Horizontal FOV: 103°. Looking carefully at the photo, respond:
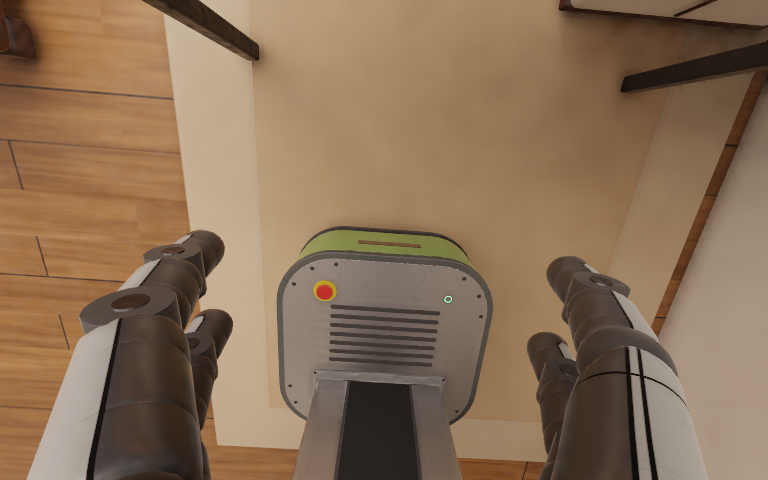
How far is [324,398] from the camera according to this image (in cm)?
63.1

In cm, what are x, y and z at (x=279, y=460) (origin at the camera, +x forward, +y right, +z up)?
(116.2, -39.3, -83.0)

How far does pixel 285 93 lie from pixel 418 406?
2.516 ft

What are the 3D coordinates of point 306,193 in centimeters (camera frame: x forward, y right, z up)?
(82.1, -20.6, 12.4)

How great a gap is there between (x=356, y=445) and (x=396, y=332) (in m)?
0.217

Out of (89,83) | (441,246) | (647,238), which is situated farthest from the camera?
(647,238)

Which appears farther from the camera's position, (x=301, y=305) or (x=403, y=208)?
(x=403, y=208)

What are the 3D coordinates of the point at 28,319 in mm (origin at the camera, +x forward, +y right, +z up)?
(966, -1112, -249)

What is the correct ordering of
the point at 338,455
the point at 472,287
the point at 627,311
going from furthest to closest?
the point at 472,287
the point at 338,455
the point at 627,311

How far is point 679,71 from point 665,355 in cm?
81.6

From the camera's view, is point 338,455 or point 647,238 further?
point 647,238

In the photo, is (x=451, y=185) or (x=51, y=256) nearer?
(x=451, y=185)

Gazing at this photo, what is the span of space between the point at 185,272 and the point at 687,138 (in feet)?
3.665

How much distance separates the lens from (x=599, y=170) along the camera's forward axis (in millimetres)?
805

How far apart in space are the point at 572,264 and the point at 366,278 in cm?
52.4

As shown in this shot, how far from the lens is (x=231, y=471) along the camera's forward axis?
1179 millimetres

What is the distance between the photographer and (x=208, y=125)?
77.2 centimetres

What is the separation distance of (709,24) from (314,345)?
114.6 centimetres

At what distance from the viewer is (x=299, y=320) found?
25.78 inches

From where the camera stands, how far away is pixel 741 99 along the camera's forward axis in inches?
29.87

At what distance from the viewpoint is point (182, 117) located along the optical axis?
0.766m

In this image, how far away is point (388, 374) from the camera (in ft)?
2.277

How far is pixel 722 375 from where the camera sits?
809 mm
